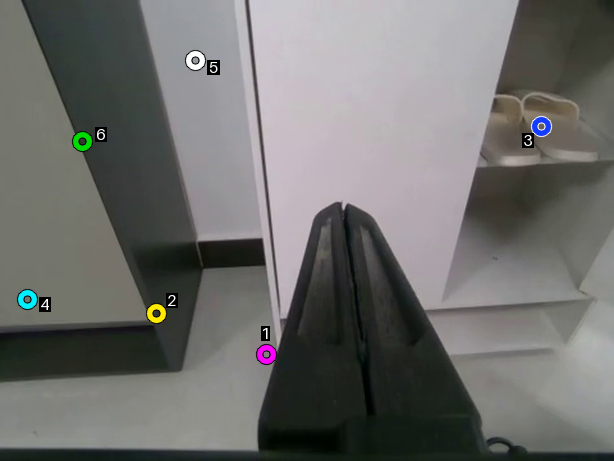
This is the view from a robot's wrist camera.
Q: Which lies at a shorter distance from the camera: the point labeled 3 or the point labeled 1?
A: point labeled 3
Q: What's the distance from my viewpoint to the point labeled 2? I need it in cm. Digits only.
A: 67.9
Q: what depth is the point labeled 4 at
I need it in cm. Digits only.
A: 63.2
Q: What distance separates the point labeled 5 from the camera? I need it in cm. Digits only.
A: 71.6
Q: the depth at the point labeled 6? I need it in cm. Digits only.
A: 48.1
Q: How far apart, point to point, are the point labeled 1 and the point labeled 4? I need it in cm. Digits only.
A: 40.9
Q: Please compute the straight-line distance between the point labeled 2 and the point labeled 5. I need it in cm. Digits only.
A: 42.8
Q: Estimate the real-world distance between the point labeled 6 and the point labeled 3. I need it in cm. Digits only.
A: 64.6
